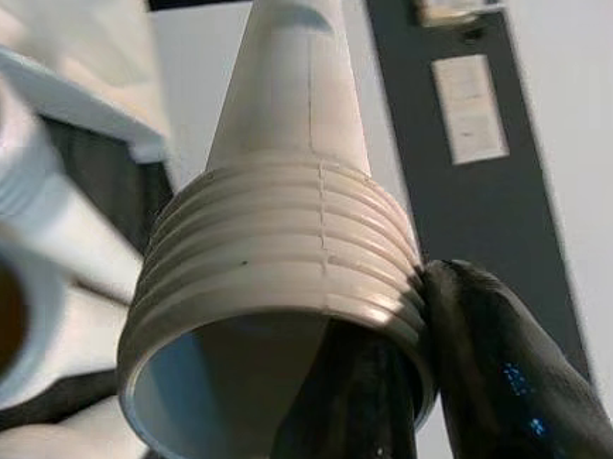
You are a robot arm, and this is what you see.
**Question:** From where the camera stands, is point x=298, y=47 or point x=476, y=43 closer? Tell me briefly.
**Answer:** Point x=298, y=47 is in front.

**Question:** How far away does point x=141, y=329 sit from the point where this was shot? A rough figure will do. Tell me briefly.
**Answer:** 3in.

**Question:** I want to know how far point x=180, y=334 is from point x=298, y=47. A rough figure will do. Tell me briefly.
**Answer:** The distance is about 3in.

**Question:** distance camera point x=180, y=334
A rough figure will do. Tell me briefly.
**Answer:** About 3in.

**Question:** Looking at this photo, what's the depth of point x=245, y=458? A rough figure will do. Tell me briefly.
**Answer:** About 4in.

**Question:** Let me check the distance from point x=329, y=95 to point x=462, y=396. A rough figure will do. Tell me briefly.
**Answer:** Roughly 3in.

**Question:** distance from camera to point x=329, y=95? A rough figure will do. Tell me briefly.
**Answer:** 5in.

